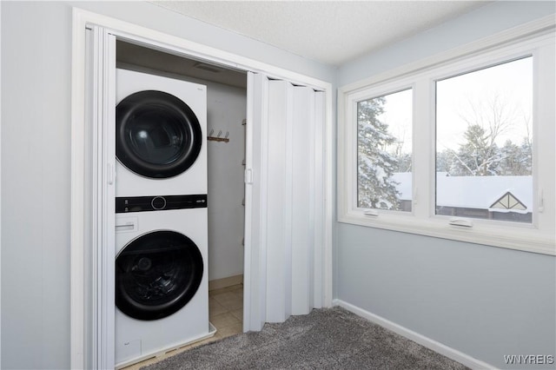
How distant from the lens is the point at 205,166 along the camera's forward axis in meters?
2.21

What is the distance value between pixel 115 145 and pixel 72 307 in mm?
957

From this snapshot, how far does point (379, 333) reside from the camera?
7.36 feet

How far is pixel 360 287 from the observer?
258cm

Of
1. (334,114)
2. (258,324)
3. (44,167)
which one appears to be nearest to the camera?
(44,167)

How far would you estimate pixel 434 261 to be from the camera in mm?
2047

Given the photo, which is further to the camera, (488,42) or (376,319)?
(376,319)

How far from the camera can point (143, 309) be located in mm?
1919

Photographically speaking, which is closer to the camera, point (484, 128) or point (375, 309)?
point (484, 128)

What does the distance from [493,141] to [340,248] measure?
1504mm

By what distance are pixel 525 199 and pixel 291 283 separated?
68.9 inches

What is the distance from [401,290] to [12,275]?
2.49 m

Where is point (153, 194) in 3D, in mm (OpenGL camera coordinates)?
(-859, -69, -1972)

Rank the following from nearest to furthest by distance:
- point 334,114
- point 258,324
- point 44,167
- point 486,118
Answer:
point 44,167, point 486,118, point 258,324, point 334,114

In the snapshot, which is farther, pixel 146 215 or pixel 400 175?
pixel 400 175

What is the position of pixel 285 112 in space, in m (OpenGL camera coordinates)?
(0.06, 0.61, -2.40)

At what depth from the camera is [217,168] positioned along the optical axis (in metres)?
3.29

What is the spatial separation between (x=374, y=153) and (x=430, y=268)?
3.47 feet

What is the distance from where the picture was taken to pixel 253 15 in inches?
75.8

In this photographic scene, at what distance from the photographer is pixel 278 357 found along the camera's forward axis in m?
1.93

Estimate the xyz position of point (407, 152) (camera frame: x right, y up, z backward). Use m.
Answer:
(1.05, 0.26, -2.32)

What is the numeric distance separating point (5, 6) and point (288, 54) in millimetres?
1810

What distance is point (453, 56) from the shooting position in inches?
76.7
